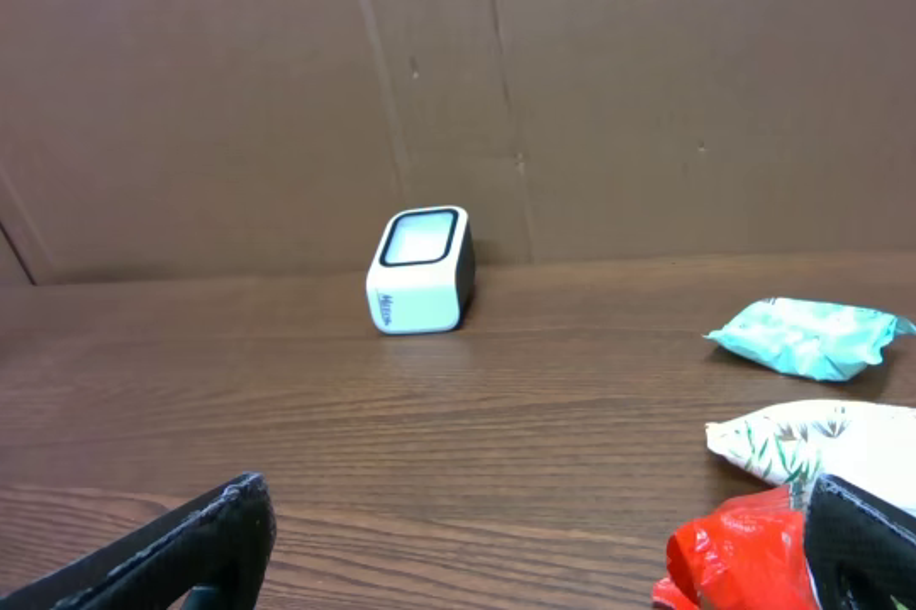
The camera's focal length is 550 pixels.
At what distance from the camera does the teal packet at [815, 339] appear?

about 15.5 inches

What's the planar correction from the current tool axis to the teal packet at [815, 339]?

right 7.8 inches, down 4.6 inches

